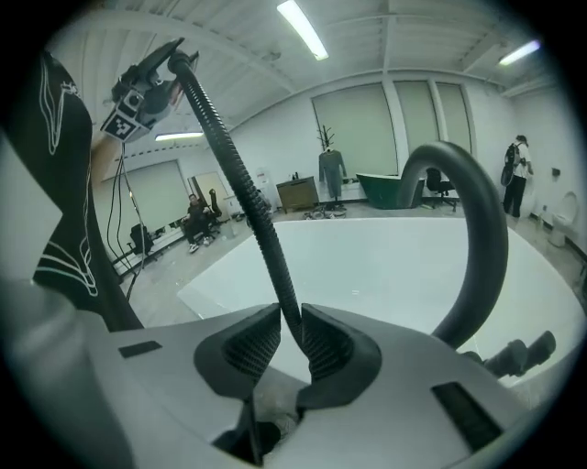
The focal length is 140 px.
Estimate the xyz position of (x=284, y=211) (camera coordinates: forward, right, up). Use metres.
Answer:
(3.287, -0.147, 0.607)

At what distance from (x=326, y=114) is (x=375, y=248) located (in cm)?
318.7

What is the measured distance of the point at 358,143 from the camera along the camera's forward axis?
2.373 metres

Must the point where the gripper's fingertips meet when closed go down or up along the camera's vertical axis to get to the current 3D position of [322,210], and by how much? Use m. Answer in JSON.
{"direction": "up", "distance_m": 0.549}

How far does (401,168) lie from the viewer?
2.189 m

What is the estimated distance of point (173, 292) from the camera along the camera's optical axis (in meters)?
1.508

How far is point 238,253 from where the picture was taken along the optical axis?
658 millimetres

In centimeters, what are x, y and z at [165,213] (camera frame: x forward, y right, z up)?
(322.6, -369.3, 66.4)

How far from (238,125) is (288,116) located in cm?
138.0

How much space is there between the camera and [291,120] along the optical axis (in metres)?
2.573

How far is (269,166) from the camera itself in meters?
3.298

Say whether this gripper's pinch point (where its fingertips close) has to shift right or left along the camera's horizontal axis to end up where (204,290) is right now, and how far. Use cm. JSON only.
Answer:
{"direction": "left", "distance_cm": 31.2}

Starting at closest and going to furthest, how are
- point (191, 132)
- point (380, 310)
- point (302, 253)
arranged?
point (380, 310)
point (302, 253)
point (191, 132)

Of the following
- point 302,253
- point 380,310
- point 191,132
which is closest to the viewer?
point 380,310

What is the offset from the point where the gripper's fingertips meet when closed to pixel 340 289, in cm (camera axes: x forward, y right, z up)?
(40.5, 20.5, -16.1)

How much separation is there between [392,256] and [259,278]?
545mm

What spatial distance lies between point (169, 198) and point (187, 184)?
71.5 cm

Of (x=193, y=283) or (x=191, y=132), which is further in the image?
(x=191, y=132)

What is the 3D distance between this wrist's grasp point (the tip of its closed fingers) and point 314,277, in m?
0.474

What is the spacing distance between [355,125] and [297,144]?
131.1cm

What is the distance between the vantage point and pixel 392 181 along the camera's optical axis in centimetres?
190.3

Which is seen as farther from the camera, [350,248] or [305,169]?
[305,169]

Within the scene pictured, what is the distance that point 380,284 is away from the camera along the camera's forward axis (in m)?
0.482

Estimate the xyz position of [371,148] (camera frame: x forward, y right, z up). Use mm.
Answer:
(2327, 1644, 1800)

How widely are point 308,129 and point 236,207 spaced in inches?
113.20

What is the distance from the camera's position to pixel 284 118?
8.510 feet
